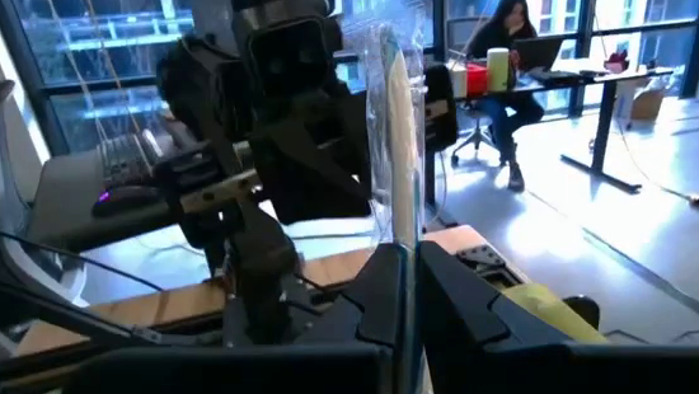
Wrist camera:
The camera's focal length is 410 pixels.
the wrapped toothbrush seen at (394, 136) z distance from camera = 117 millimetres
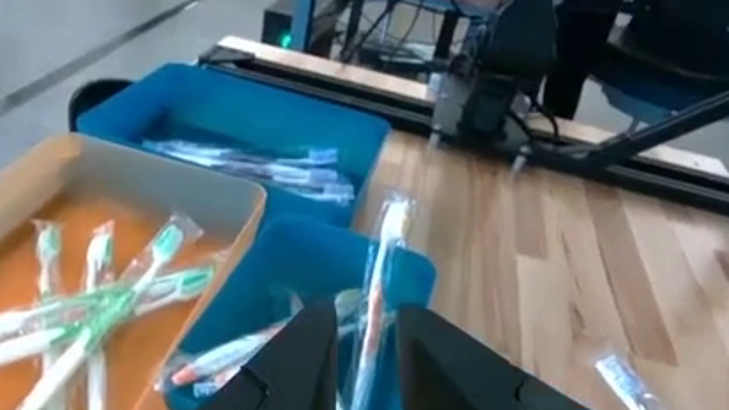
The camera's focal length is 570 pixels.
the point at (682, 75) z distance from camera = 2336 millimetres
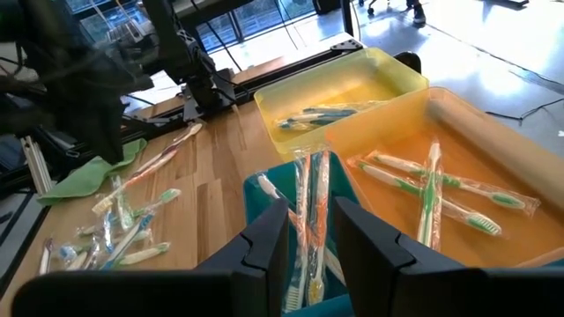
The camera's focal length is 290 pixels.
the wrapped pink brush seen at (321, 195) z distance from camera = 333 millimetres
